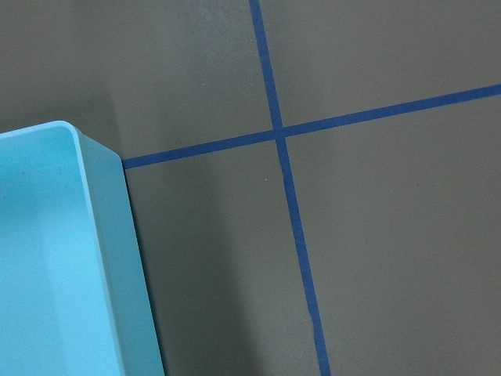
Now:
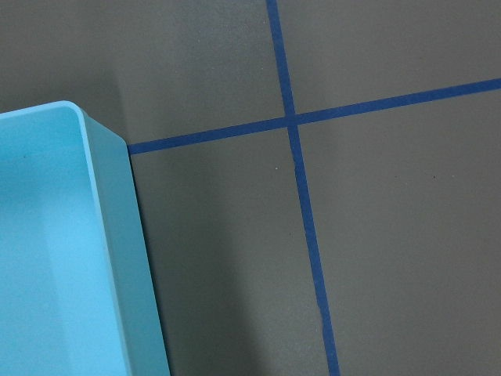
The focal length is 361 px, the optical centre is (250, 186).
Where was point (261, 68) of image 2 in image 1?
[249, 84]
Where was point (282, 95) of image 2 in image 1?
[270, 109]
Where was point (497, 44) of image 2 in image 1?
[474, 56]
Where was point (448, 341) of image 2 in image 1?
[437, 344]
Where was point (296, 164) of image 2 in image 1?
[284, 174]
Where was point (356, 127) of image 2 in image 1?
[341, 138]
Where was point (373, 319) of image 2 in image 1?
[362, 324]
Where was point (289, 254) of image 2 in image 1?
[279, 262]
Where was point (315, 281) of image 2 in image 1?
[306, 288]
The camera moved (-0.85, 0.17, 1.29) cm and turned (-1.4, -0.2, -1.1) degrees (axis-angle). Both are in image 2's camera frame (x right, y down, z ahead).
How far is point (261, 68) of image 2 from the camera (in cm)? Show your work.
Match in image 1: (249, 84)
Lens distortion: small
With the camera's turn undone = (249, 84) rotated by (1.4, 0.2, 1.1) degrees = (252, 74)
Disparity in x = 252 - 261 = -9 px, too small to triangulate
Estimated depth ≈ 35.9 cm
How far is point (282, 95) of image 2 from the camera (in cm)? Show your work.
Match in image 1: (270, 109)
Lens distortion: small
With the camera's turn undone = (270, 109) rotated by (1.4, 0.2, 1.1) degrees = (273, 100)
Disparity in x = 273 - 282 = -9 px, too small to triangulate
Estimated depth ≈ 35.8 cm
